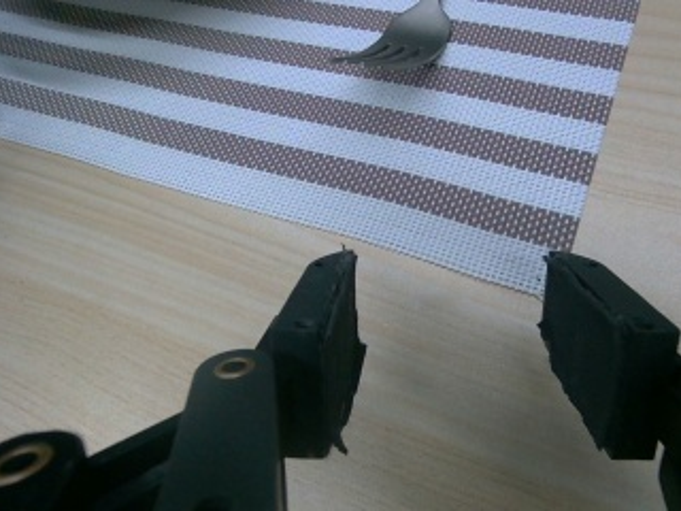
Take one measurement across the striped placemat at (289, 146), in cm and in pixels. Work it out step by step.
Physical size ≈ 20.3 cm
Opposite edges: (32, 146), (599, 146)
Apparent size = 599 - 32 = 567 px
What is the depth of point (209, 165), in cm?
15.8
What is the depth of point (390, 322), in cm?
12.7
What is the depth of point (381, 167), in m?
0.148
